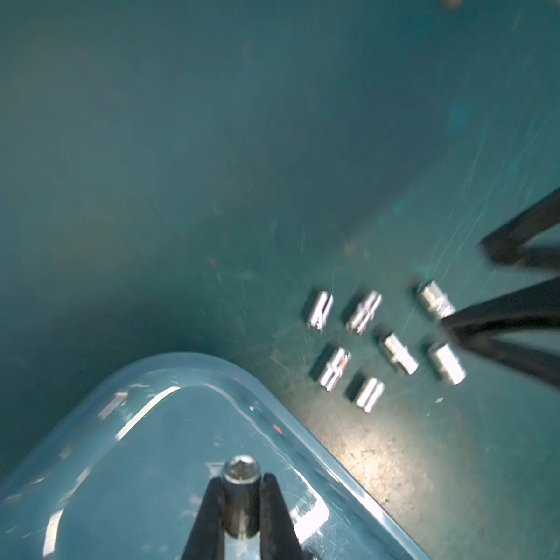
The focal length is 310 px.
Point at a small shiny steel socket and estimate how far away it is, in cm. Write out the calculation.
Position in the image: (363, 316)
Edges: (353, 332), (376, 292)
Span in pixels = sqrt((376 - 353)^2 + (332 - 292)^2) = 46 px
Real span: about 3.0 cm
Depth = focal length * real span / span in pixels = 310 * 3.0 / 46 = 20.2 cm
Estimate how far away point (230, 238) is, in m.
0.206
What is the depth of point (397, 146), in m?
0.224
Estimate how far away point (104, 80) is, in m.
0.210
